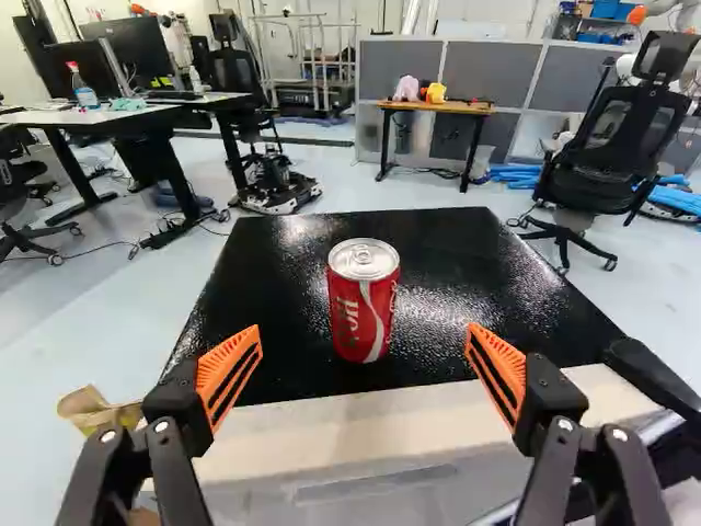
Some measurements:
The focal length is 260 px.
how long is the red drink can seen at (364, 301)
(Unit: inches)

4.5

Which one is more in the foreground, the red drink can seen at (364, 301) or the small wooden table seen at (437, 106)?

red drink can

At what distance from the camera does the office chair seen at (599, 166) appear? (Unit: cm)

137.7

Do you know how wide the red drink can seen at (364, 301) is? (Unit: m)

0.052

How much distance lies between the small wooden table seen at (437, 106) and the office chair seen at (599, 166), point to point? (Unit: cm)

133.7

